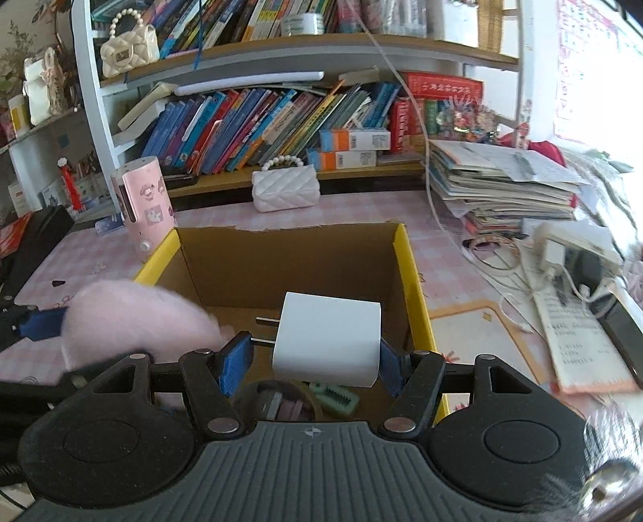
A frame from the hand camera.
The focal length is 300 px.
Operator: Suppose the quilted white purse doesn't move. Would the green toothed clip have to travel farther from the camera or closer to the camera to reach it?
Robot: Farther
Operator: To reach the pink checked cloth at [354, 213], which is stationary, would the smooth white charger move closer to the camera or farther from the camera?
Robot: Farther
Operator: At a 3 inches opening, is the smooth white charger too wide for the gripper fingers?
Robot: No
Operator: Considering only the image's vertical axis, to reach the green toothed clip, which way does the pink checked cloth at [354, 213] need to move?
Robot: Down
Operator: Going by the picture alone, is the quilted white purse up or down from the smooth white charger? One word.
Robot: Up
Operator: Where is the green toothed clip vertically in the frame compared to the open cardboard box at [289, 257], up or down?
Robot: Down
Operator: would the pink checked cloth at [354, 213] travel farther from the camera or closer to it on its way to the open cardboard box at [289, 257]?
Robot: Closer
